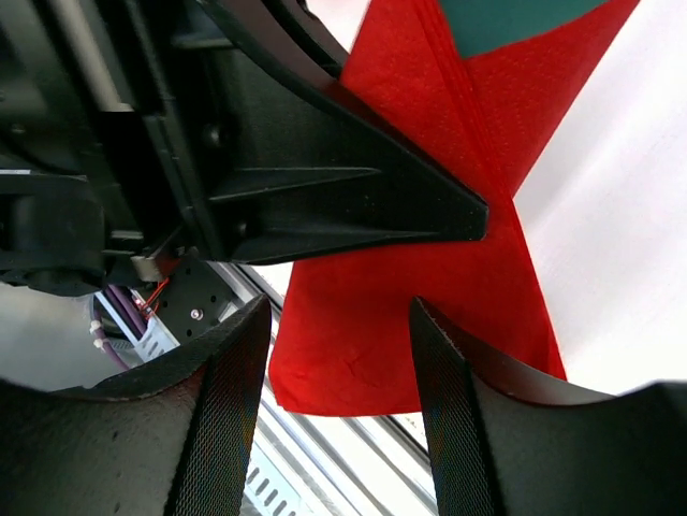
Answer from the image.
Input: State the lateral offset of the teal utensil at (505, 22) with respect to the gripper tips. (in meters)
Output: 0.037 meters to the right
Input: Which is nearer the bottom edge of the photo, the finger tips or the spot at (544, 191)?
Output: the finger tips
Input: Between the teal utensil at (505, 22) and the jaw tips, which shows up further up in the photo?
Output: the teal utensil at (505, 22)
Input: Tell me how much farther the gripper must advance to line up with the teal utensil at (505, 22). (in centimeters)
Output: 1.3 centimeters
